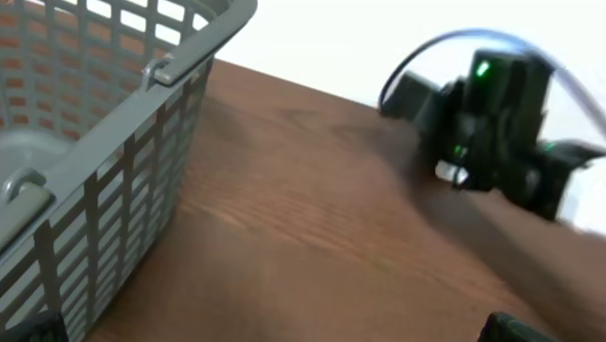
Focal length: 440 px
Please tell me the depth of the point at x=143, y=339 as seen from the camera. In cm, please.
Approximately 38.8 centimetres
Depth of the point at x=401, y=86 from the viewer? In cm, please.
Approximately 53.7 centimetres
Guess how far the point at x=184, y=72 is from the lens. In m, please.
Approximately 0.233 metres
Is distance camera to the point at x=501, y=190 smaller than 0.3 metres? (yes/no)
No
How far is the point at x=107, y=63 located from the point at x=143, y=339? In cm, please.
Approximately 26.3 centimetres
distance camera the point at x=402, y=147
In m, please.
Approximately 0.712 metres
